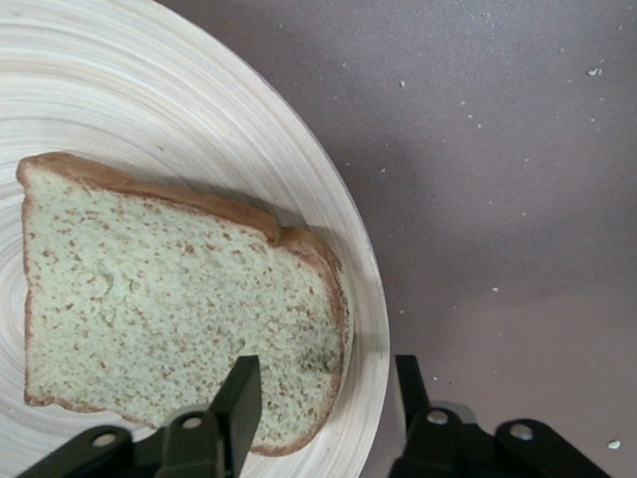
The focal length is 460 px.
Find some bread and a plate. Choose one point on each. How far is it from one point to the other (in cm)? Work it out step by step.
Bread: pixel (157, 283), depth ≈ 18.3 cm
Plate: pixel (88, 69), depth ≈ 17.2 cm
Gap in the image plane ≈ 8.5 cm
Depth gap = 18.3 - 17.2 = 1.1 cm
Distance = sqrt(gap in the image plane^2 + depth gap^2) = sqrt(8.5^2 + 1.1^2) = 8.6 cm
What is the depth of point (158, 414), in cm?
20.0
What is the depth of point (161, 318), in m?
0.187
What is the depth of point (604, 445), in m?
0.243
